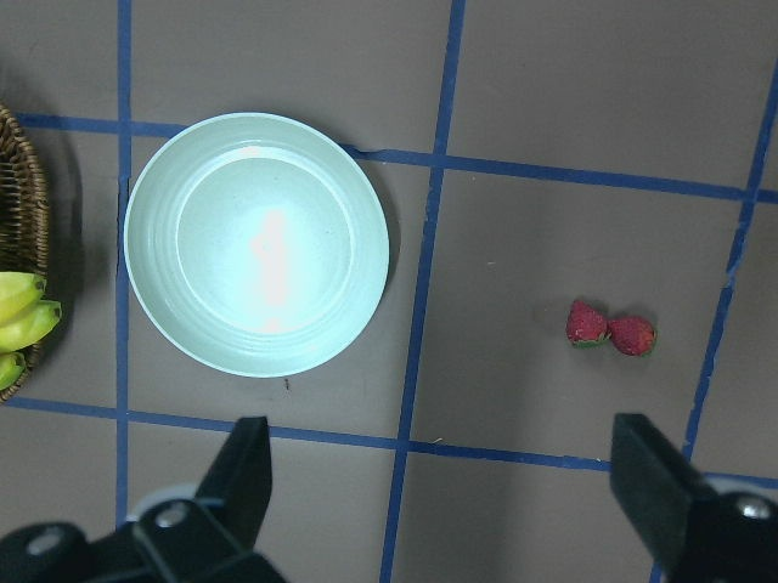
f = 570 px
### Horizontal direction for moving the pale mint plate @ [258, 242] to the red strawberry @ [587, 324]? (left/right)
right

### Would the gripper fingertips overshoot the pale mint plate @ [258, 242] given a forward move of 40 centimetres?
yes

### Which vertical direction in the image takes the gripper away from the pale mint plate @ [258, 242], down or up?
down

